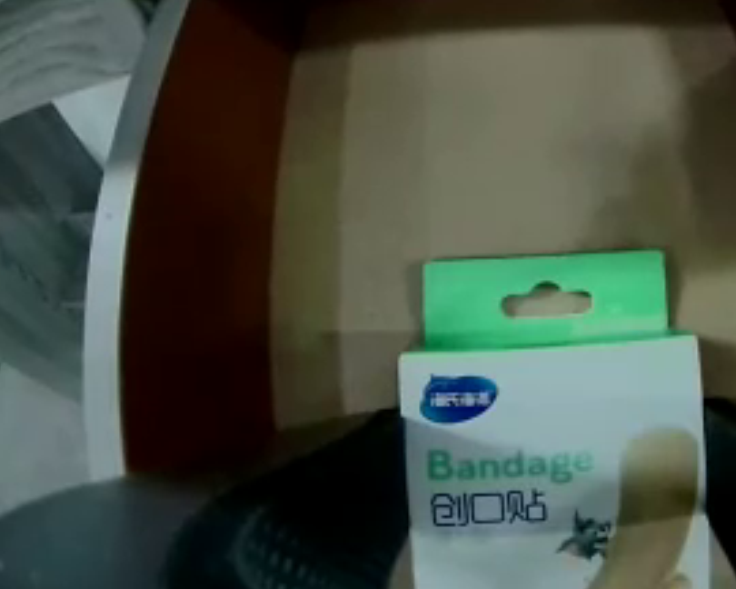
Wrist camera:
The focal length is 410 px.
**How far from the camera would you say the spot at (273, 102) is (inches)?**
5.6

**what depth is the spot at (393, 342) at
Measure in inches.**
4.9

**What's the distance to the spot at (434, 47) from the camera position (inches)?**
5.2

**the camera and the spot at (489, 137) less than 2.2 inches apart?**
no

**What depth would a depth sensor at the camera report for the spot at (170, 148) (inches)?**
3.9

**For this image, determine the depth of the spot at (453, 268). Measure in inches.**
4.4

